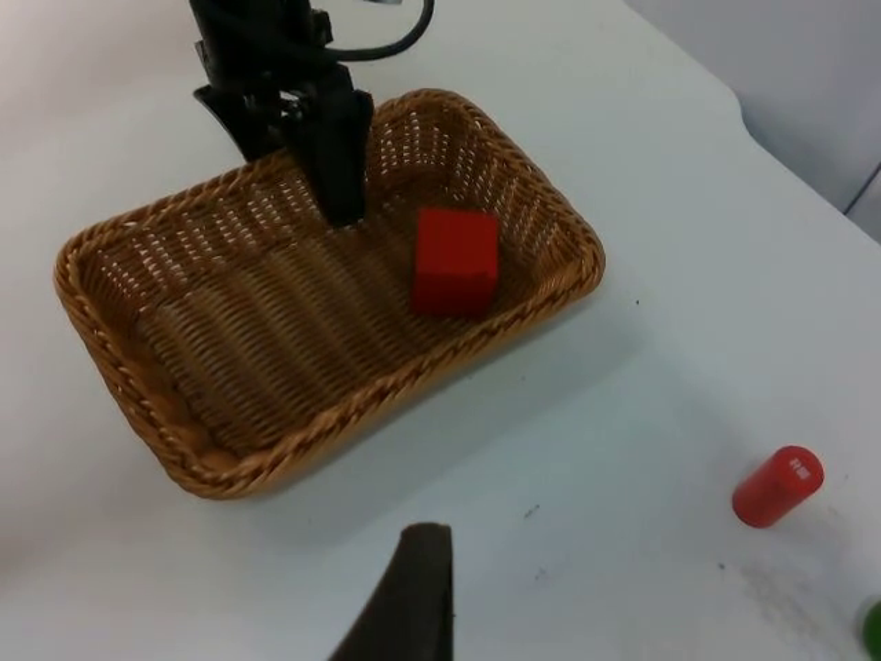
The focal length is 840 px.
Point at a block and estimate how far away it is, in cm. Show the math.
Position in the image: (457, 241)
Opposite edges: (452, 315), (461, 211)
Apparent span = √((461 − 452)² + (315 − 211)²) = 104 px
Actual span ≈ 6.6 cm
Distance from the camera = focal length × actual span ÷ apparent span = 840 × 6.6 ÷ 104 = 53.3 cm
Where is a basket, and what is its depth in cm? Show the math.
Position in the image: (249, 331)
Opposite edges: (114, 395), (524, 156)
Apparent span = √((524 − 114)² + (395 − 156)²) = 475 px
Actual span ≈ 29.3 cm
Distance from the camera = focal length × actual span ÷ apparent span = 840 × 29.3 ÷ 475 = 51.8 cm
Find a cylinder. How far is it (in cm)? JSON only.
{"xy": [788, 478], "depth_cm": 45.6}
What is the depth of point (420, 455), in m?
0.508
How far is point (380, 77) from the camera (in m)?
0.674
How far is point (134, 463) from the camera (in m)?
0.489
